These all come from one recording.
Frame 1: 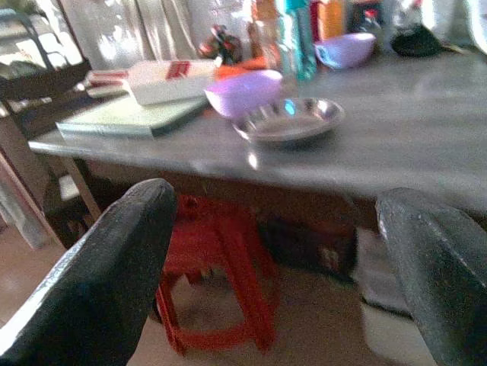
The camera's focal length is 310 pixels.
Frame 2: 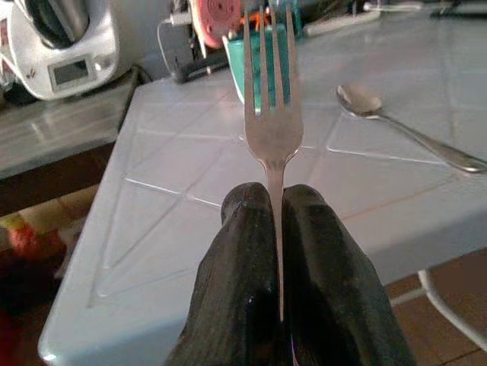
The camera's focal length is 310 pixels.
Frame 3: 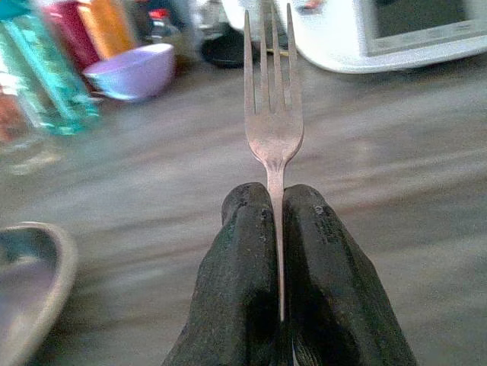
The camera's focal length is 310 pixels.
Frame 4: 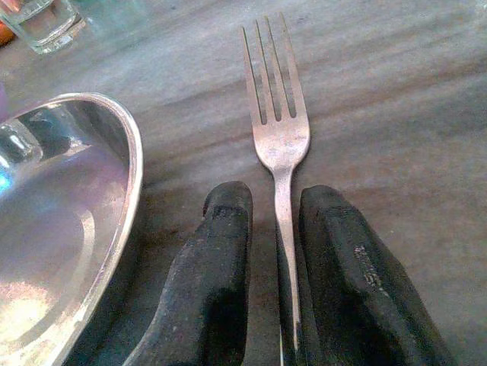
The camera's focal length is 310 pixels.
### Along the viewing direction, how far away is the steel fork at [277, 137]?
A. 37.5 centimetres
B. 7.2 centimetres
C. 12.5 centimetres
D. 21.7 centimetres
C

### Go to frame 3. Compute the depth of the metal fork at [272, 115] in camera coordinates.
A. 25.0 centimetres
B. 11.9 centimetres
B

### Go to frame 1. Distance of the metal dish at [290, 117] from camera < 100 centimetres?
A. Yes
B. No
A

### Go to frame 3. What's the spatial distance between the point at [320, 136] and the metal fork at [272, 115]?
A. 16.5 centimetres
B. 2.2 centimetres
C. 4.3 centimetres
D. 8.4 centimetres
A

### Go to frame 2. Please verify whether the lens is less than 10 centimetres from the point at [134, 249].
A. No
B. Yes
A

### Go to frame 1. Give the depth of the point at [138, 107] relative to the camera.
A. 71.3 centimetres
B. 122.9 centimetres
A

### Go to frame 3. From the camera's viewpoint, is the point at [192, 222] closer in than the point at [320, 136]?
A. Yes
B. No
A

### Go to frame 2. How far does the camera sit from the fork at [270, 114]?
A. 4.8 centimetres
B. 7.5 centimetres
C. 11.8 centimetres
C

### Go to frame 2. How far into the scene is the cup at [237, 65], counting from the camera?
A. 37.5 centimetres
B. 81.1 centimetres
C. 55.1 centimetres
A

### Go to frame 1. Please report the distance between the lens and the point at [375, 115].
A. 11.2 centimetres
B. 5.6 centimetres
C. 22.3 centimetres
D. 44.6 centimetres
D

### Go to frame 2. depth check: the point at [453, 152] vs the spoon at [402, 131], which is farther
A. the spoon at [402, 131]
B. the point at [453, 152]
A

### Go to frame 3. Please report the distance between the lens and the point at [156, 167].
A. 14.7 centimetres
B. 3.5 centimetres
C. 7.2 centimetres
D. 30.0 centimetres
D

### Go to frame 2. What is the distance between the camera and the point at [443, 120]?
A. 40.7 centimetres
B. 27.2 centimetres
B

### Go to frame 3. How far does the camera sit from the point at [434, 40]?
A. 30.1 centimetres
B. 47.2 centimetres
A

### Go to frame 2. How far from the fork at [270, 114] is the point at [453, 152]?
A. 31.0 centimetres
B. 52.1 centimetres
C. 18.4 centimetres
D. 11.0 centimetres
C

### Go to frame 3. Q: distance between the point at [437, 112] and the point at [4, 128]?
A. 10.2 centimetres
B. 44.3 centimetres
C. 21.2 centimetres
B

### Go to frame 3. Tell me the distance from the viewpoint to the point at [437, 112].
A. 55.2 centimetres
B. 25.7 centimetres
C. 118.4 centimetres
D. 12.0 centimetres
B

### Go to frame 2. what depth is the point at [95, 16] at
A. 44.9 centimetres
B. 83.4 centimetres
B

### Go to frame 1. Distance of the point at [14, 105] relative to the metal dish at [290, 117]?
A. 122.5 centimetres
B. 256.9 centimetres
A

